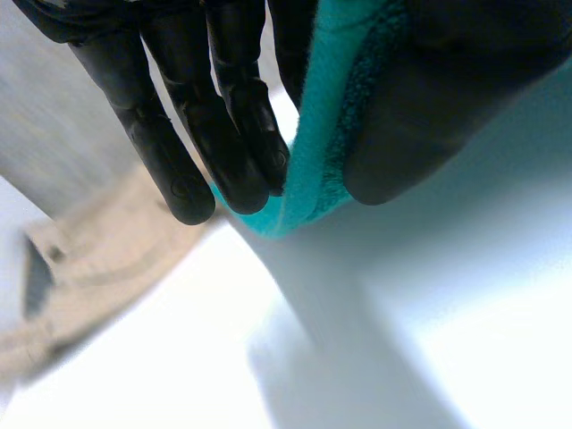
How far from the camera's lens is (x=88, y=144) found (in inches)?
26.45

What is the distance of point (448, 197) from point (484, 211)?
3.1 centimetres

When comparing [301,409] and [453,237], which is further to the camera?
[453,237]

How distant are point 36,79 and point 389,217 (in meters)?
0.650

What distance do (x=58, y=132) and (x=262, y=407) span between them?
0.652 meters

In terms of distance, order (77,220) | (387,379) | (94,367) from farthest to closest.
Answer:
(77,220), (94,367), (387,379)

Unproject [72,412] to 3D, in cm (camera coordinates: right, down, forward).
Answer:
(-18.0, 16.4, 29.2)

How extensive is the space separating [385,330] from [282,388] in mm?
75

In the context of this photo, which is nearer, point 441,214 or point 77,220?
point 441,214

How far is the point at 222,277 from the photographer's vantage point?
1.119 feet

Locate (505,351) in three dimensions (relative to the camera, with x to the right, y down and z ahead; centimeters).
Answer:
(11.8, 7.3, 18.8)

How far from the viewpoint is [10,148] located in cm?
63.0

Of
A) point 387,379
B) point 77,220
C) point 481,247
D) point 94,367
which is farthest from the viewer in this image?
point 77,220

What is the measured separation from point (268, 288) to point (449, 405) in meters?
0.159

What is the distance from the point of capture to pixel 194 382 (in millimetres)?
259

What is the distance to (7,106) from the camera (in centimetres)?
60.4

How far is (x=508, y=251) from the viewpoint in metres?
0.224

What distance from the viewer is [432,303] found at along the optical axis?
0.726ft

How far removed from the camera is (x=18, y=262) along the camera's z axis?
0.513m

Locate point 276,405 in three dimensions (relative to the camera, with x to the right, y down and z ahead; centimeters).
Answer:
(-0.6, 11.7, 21.7)

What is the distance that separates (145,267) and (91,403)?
154 millimetres

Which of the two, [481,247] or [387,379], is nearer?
[387,379]

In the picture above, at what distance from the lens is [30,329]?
1.172 feet
